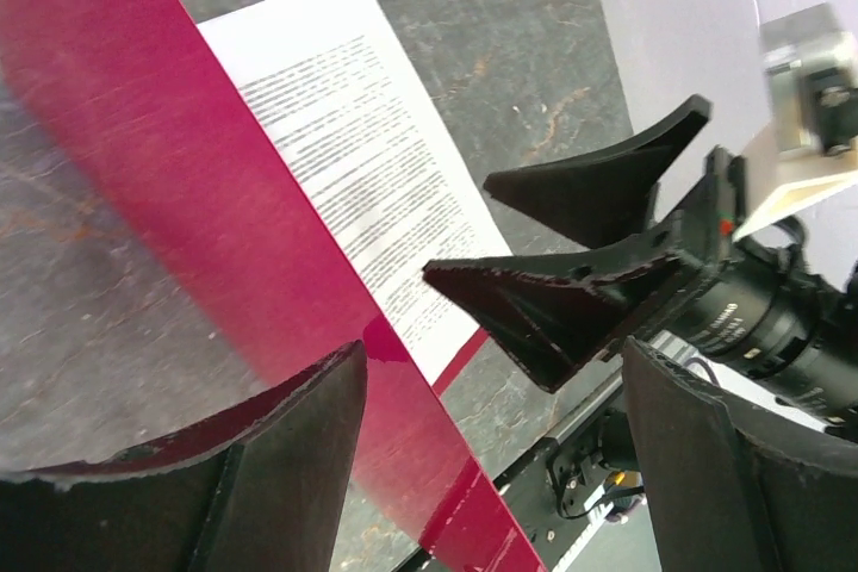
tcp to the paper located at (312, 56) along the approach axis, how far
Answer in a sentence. It's 11.5 inches.
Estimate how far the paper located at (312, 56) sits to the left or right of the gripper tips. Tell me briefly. Maybe 5.3 inches left.
